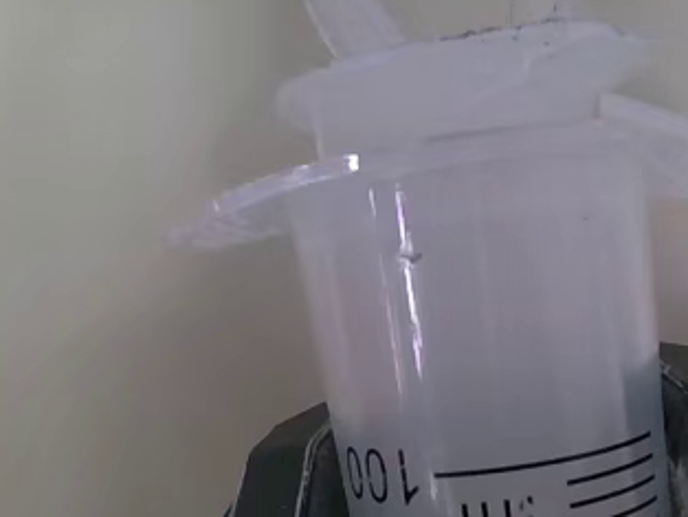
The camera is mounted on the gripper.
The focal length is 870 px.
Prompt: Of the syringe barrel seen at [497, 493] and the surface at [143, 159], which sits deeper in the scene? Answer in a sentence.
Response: In this photo, of the syringe barrel seen at [497, 493] and the surface at [143, 159], the more distant one is the surface at [143, 159].

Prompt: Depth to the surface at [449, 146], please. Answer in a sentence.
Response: Looking through the camera, the surface at [449, 146] is about 75 mm away.

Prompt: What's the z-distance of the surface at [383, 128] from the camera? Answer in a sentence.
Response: Looking through the camera, the surface at [383, 128] is about 78 mm away.

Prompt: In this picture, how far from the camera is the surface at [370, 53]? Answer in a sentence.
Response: The estimated depth of the surface at [370, 53] from the camera is 77 mm.

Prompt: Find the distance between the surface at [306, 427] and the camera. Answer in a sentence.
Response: The estimated depth of the surface at [306, 427] from the camera is 86 mm.

